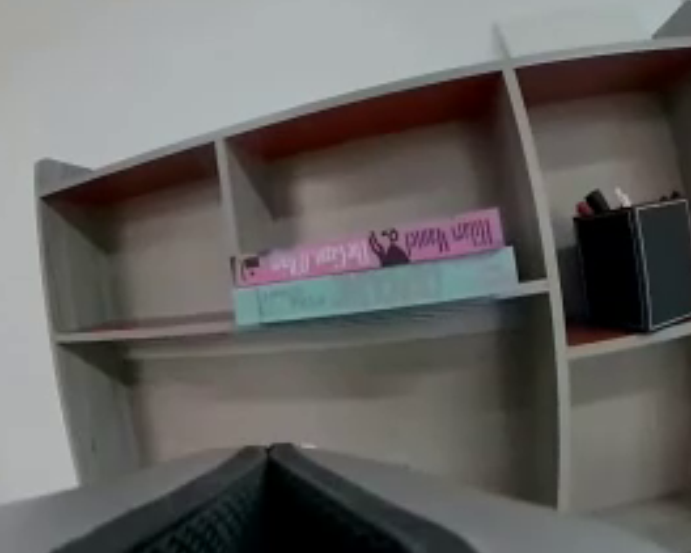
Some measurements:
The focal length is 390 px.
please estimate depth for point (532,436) around 46.6 centimeters
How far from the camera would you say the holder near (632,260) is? around 35.0 centimeters
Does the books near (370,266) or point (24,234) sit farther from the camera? point (24,234)
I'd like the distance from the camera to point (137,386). around 58.0 centimeters
